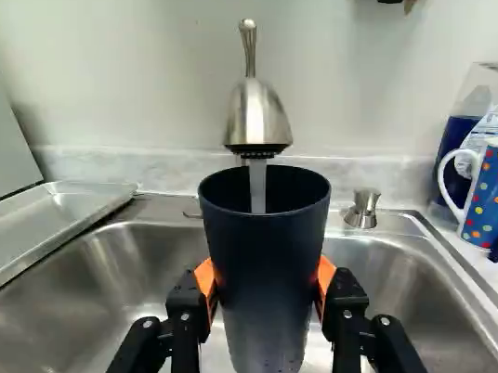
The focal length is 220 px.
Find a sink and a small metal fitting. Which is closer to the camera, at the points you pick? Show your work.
Sink: pixel (404, 266), depth ~ 33.0 cm
Small metal fitting: pixel (363, 212), depth ~ 37.2 cm
Depths: 33.0 < 37.2
Closer: sink
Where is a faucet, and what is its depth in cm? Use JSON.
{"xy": [257, 116], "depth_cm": 14.9}
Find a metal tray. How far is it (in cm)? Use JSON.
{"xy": [45, 221], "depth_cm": 42.9}
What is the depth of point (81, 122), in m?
0.482
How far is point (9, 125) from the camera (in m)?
0.417
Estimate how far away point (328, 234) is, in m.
0.365
